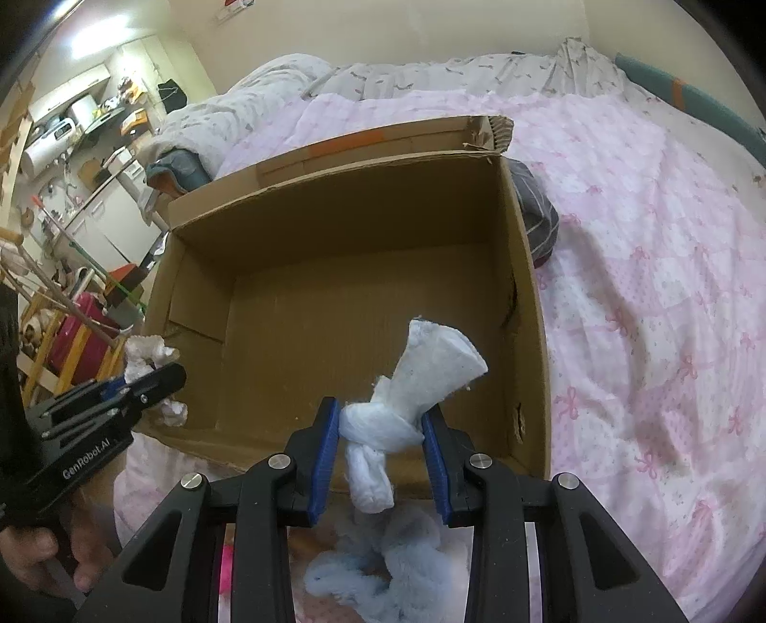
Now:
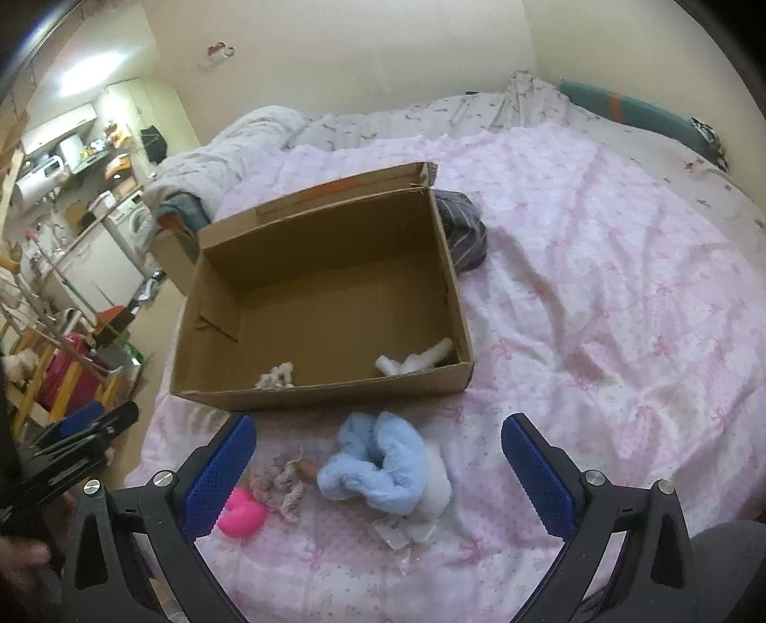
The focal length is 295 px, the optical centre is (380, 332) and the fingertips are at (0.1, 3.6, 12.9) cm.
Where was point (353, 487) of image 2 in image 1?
[348, 605]
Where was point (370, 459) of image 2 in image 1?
[374, 568]
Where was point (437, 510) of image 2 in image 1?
out of view
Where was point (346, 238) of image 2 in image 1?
[368, 216]
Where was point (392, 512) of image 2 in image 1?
out of view
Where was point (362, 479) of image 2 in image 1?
[359, 603]
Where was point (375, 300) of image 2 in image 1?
[405, 306]
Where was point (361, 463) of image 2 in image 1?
[360, 580]
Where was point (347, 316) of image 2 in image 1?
[367, 324]
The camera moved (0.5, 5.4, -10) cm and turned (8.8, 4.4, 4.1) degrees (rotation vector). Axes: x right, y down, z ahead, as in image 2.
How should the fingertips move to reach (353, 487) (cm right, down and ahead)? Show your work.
Same point in image 1: (348, 605)
Lens distortion: too large to triangulate
Depth by eye ≈ 18.0 cm
Right of the camera ≈ -1.8 cm
Down from the camera ≈ 10.5 cm
Offset = (right, down, depth) − fingertips = (-1.8, 10.5, 18.0) − (0.1, 3.6, 12.9) = (-1.9, 6.9, 5.1) cm
Would closing now pinch that exact spot? no
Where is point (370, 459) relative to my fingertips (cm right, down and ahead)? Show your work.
Same point in image 1: (374, 568)
Lens distortion: too large to triangulate
Depth by eye ≈ 20.8 cm
Right of the camera ≈ -0.8 cm
Down from the camera ≈ 9.6 cm
Offset = (right, down, depth) − fingertips = (-0.8, 9.6, 20.8) − (0.1, 3.6, 12.9) = (-0.9, 6.0, 7.9) cm
Would closing now pinch that exact spot? no
